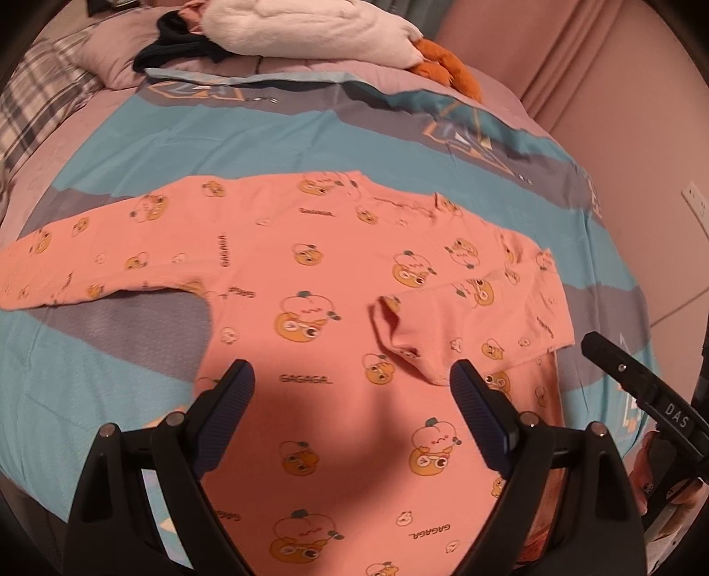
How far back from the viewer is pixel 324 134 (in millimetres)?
351

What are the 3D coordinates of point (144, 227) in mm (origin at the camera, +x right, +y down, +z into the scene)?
(-202, -60, 198)

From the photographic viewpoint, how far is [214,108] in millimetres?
340

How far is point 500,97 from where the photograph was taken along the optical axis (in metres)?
0.788

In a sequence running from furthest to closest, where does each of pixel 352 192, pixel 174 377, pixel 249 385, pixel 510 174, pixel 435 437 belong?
pixel 510 174
pixel 352 192
pixel 435 437
pixel 174 377
pixel 249 385

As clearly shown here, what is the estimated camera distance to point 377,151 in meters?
0.365

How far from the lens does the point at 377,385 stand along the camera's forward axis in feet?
0.616

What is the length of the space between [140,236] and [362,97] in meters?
0.467

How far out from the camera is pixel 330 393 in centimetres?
17.6

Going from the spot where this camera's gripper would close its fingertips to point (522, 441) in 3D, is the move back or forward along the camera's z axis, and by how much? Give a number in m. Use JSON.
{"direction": "back", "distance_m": 0.069}

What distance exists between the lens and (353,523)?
0.425ft

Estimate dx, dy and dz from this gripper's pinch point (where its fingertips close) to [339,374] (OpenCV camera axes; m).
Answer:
(-0.011, 0.025, 0.055)

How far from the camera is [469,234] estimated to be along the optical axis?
0.314 m

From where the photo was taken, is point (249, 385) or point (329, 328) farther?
point (329, 328)

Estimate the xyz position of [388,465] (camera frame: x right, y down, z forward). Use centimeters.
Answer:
(2.2, 12.0, 15.7)

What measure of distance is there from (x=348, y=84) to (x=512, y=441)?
1.875 ft

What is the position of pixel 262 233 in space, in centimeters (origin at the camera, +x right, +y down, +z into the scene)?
(-8.3, -5.0, 23.1)

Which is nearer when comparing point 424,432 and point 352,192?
point 424,432

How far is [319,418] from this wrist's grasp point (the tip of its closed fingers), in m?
0.065

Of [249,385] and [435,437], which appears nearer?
[249,385]

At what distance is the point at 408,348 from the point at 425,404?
0.152 ft

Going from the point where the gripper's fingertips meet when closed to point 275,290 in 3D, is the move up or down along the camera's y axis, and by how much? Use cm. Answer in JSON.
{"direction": "up", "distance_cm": 3.4}

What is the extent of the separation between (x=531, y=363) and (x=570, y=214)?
1.640 ft

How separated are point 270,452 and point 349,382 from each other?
0.242 feet

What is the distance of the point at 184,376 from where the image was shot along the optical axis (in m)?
0.154

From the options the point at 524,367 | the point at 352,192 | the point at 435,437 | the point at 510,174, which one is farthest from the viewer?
the point at 510,174

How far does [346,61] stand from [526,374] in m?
0.647
